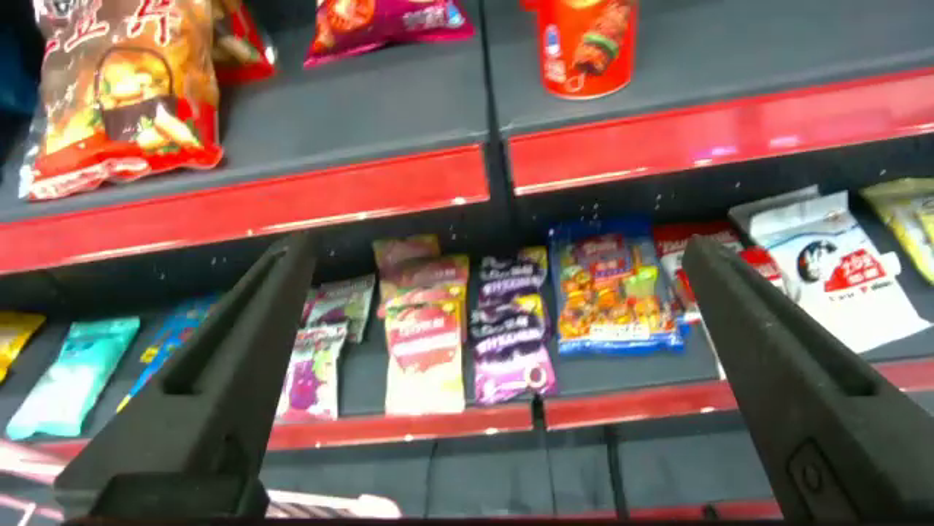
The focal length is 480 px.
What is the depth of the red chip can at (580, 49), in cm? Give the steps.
Real size ≈ 6.4 cm
Endpoints: (540, 49), (634, 49)
Apparent size = 634 - 540 = 94 px
Distance = focal length * real size / apparent size = 480 * 6.4 / 94 = 32.7 cm
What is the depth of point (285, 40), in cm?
53.7
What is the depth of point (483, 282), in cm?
77.0
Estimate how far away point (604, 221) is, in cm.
77.6
